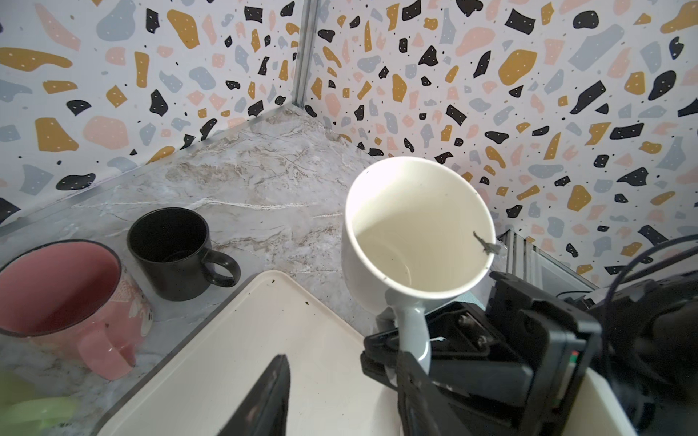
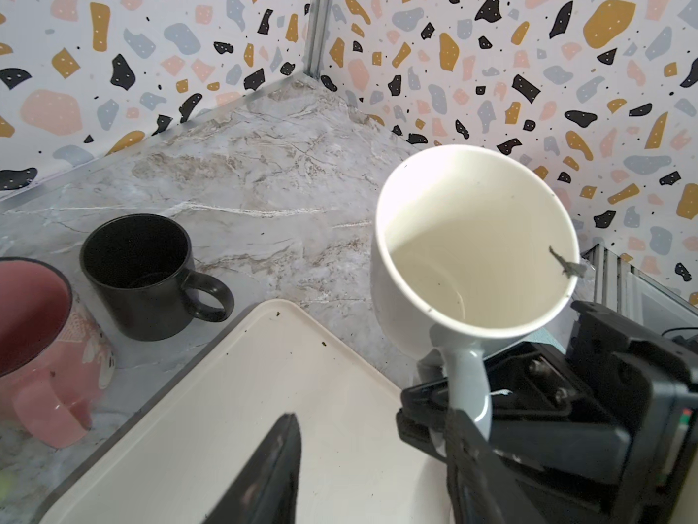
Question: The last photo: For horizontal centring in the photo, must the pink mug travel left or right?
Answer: right

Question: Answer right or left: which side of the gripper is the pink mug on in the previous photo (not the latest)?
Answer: left

